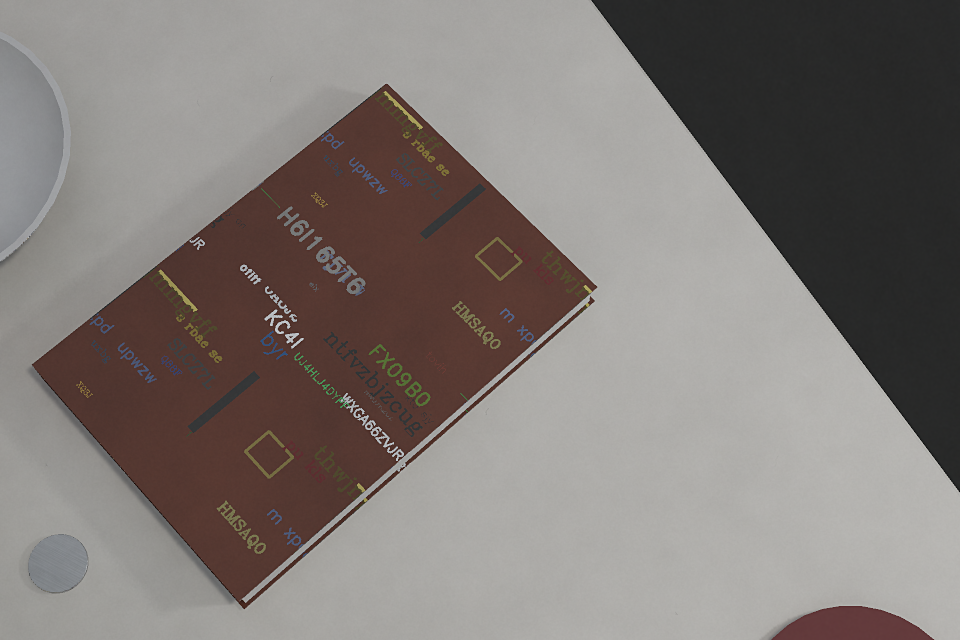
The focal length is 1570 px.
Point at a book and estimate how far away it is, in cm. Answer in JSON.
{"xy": [315, 340], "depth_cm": 66.5}
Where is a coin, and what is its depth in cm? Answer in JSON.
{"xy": [58, 563], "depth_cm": 64.4}
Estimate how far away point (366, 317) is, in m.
0.669
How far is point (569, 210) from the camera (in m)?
0.706
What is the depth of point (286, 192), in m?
0.690
